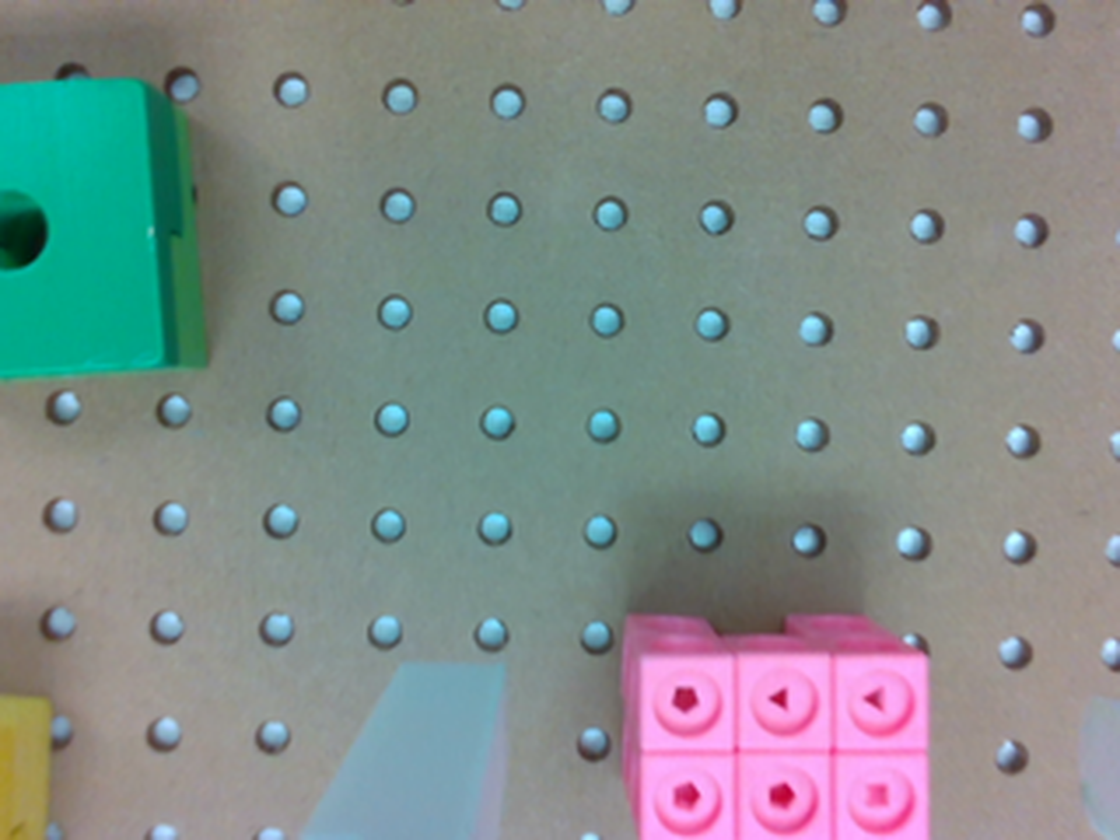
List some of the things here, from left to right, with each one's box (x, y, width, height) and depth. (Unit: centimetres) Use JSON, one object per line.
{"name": "green block", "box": [0, 80, 206, 298], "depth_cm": 22.4}
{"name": "yellow block", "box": [0, 696, 52, 144], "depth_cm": 24.1}
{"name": "pink block", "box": [620, 612, 98, 84], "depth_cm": 24.8}
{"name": "pink block", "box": [626, 634, 109, 118], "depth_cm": 22.4}
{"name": "pink block", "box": [630, 752, 105, 88], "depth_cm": 22.3}
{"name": "pink block", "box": [724, 637, 109, 115], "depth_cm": 22.2}
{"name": "pink block", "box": [735, 752, 98, 88], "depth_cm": 22.4}
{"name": "pink block", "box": [784, 612, 108, 28], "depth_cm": 25.2}
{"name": "pink block", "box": [833, 752, 98, 88], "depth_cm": 22.4}
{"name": "pink block", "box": [833, 634, 98, 118], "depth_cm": 22.4}

